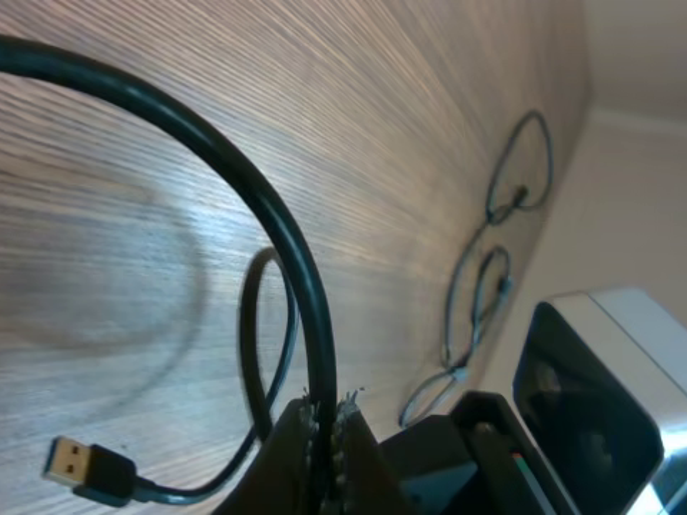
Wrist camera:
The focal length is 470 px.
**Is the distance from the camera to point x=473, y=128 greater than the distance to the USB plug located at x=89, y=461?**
yes

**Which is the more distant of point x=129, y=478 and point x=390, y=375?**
point x=390, y=375

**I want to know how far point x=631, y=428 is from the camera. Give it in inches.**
3.6

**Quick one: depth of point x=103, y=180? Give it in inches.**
6.5

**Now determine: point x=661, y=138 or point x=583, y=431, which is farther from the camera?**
point x=661, y=138

